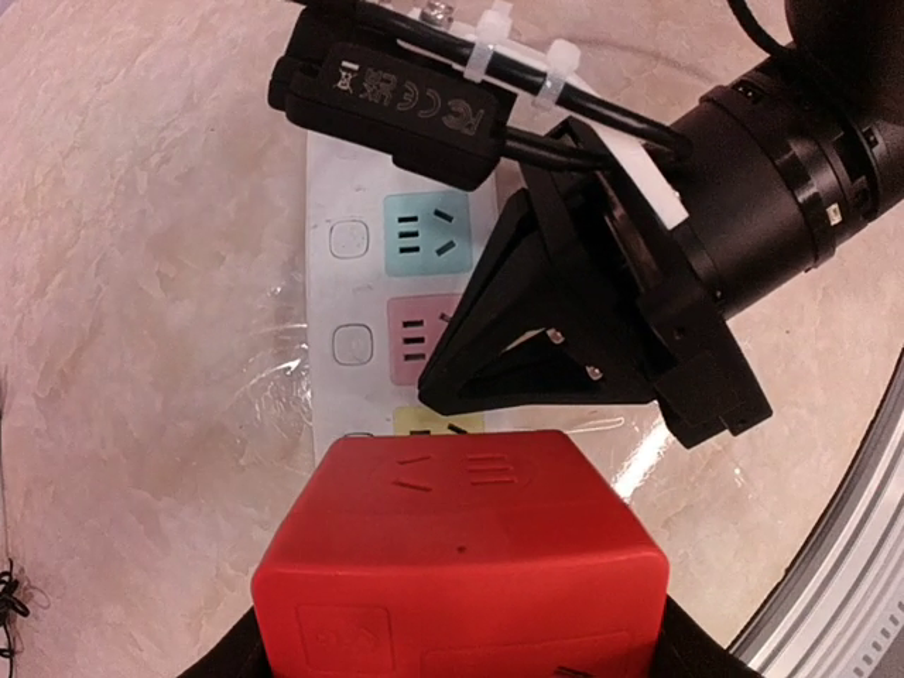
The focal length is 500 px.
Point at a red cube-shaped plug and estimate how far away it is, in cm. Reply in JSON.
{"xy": [431, 557], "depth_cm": 5.9}
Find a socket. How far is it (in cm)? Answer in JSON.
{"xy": [428, 225], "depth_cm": 19.3}
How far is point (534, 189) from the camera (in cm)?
13.7
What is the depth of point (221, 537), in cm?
21.0
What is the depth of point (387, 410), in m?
0.187
